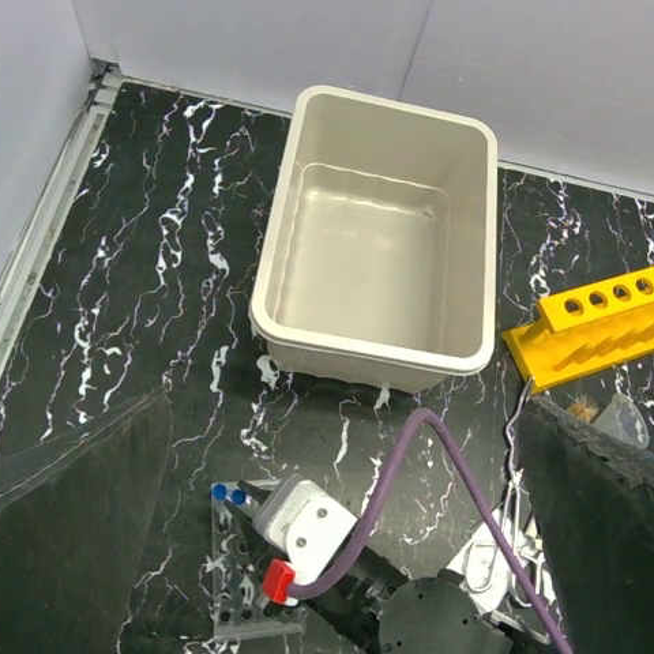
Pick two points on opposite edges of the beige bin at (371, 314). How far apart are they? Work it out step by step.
Real span ≈ 28.9 cm
Opposite edges: (361, 382), (416, 106)
Span in the image = √((416 - 361)² + (382 - 106)²) = 281 px
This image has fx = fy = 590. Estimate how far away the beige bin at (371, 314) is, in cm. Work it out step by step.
Depth = focal length × real span / span in the image = 590 × 28.9 / 281 = 60.7 cm
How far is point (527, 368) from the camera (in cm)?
66.3
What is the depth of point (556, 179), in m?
0.81
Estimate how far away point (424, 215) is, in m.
0.72
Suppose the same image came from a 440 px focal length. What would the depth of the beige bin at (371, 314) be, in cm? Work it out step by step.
Depth = focal length × real span / span in the image = 440 × 28.9 / 281 = 45.3 cm
